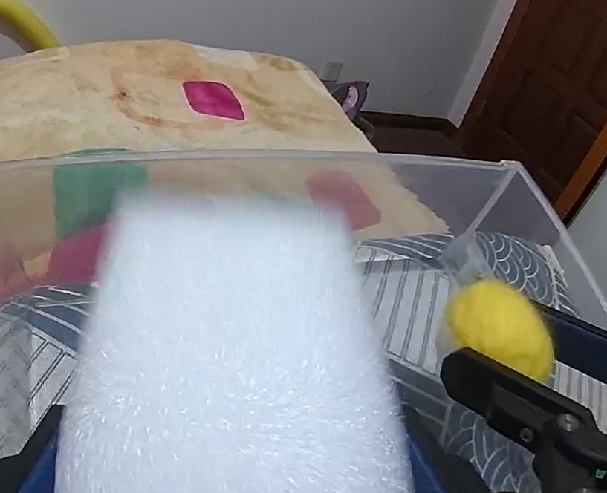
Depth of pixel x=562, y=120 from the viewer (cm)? About 171.0 centimetres.
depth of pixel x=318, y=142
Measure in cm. About 69.3 centimetres.
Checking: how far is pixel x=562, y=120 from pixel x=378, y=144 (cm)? About 85.3 centimetres.
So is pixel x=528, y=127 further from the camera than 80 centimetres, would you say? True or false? True.
